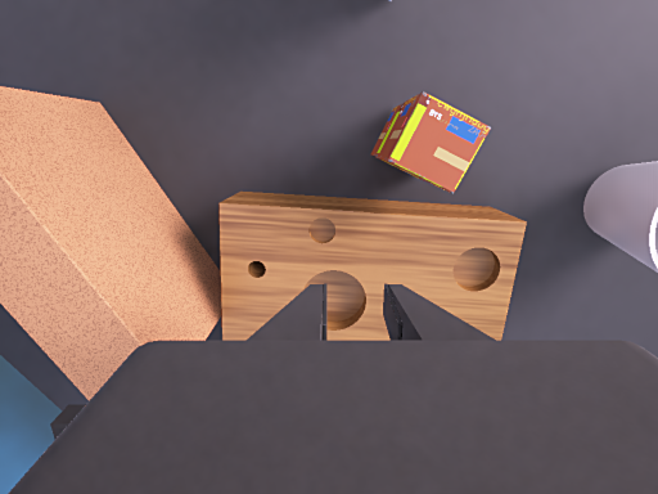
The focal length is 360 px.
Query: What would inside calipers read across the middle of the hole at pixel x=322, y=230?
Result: Approximately 1.8 cm.
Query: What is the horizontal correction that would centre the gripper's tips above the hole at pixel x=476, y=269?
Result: Approximately 9.4 cm.
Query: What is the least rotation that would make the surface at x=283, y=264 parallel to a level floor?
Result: Approximately 0°.
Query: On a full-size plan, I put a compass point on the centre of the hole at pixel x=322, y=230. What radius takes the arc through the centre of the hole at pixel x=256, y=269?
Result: Approximately 5.4 cm.
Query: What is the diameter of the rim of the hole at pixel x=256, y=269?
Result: Approximately 1.3 cm.
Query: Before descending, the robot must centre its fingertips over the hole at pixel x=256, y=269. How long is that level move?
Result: Approximately 6.8 cm.
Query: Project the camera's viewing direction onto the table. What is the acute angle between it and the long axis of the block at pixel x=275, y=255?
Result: Approximately 90°.
